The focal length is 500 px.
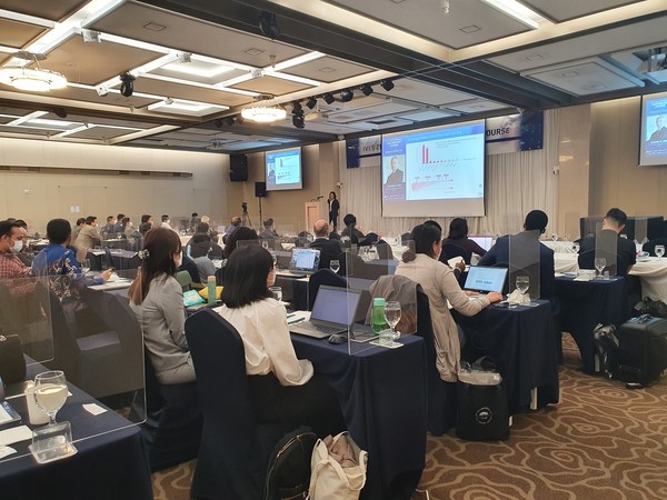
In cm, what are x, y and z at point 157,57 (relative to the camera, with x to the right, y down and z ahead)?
(-221, -242, 629)

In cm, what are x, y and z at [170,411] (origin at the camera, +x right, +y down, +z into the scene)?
(-91, 90, 279)

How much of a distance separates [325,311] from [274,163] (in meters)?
12.8

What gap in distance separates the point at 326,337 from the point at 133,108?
836cm

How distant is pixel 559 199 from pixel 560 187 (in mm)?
222

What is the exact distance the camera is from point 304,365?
243cm

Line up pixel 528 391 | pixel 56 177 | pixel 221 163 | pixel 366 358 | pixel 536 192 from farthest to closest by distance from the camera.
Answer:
pixel 221 163 > pixel 56 177 > pixel 536 192 > pixel 528 391 > pixel 366 358

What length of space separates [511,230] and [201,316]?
28.7 feet

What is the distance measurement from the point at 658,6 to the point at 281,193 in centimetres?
1124

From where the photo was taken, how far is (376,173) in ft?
40.5

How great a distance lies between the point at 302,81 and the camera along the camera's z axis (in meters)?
7.50

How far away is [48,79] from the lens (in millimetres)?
5406

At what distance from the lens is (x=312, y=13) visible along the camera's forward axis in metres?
4.93

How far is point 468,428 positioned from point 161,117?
8924 mm

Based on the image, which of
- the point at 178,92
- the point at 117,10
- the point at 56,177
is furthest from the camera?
the point at 56,177

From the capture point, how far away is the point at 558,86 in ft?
26.0

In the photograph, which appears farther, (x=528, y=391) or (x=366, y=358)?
(x=528, y=391)

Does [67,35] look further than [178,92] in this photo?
No

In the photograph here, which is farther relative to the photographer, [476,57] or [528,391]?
[476,57]

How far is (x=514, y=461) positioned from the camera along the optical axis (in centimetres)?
291

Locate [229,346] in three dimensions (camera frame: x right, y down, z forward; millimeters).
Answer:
(-438, 406, 2115)

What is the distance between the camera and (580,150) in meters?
8.84

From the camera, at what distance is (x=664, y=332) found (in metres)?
4.09
